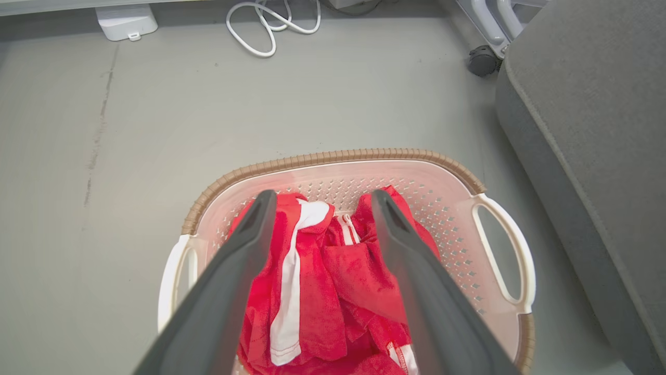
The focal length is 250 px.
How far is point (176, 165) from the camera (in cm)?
38.0
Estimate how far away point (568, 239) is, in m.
0.36
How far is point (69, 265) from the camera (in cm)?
30.7
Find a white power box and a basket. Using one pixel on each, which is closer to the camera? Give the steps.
White power box: pixel (124, 20), depth ≈ 43.6 cm
Basket: pixel (333, 155), depth ≈ 25.0 cm
Depths: 25.0 < 43.6
Answer: basket
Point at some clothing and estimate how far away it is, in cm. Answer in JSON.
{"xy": [358, 265], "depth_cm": 24.5}
